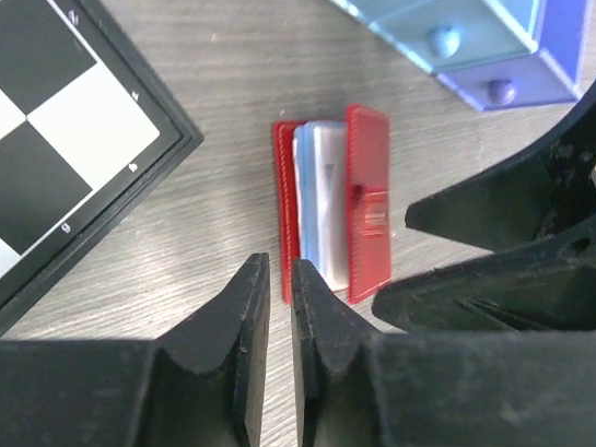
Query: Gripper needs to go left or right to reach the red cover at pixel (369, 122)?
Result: right
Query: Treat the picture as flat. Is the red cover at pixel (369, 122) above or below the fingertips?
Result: above
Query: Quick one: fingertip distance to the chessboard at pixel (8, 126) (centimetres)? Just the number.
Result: 10.7
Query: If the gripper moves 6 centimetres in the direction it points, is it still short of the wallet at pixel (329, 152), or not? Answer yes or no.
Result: yes
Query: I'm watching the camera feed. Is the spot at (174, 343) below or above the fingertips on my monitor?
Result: below
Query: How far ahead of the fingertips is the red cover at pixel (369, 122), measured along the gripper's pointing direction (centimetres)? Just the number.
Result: 12.3
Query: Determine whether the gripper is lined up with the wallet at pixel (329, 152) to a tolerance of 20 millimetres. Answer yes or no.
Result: no
